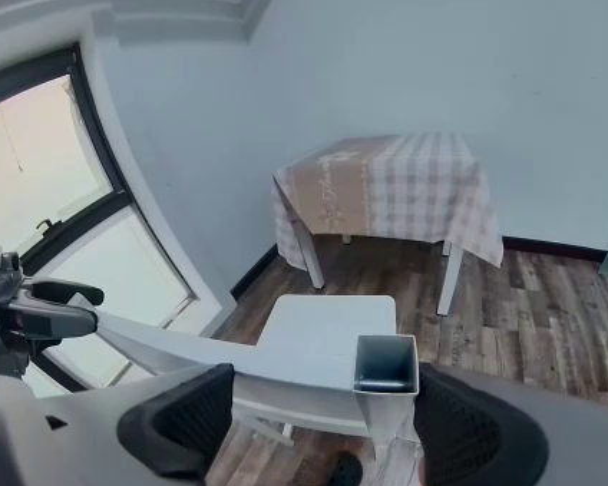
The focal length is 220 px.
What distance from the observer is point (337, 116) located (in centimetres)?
125.7

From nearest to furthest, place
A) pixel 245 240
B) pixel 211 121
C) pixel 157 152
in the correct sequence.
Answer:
pixel 157 152 → pixel 211 121 → pixel 245 240

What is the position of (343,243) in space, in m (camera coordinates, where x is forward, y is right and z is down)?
(1.645, 0.302, -0.002)

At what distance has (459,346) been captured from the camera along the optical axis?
0.755m

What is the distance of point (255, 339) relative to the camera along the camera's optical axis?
3.648 feet

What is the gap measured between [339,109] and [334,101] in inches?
2.36

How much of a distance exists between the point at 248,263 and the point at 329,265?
0.554 metres

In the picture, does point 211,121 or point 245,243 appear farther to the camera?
point 245,243

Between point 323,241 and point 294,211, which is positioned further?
point 323,241

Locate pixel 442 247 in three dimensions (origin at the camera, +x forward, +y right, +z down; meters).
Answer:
(1.313, 0.944, 0.018)

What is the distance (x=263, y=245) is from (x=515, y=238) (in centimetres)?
176.7

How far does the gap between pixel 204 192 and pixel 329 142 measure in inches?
30.91

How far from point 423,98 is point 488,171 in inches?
21.43

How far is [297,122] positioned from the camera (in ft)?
4.623

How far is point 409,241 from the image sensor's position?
4.788ft

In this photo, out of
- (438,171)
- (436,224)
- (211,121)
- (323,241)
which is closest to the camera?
(438,171)

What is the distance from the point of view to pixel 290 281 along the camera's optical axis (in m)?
1.440

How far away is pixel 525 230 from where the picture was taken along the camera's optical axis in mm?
971

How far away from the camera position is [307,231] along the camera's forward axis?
3.716 ft

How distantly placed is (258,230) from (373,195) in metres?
0.980

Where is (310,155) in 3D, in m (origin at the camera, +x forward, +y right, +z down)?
(1.022, 0.027, -0.425)

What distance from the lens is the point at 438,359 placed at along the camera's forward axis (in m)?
0.747

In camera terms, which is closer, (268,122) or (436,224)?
(436,224)
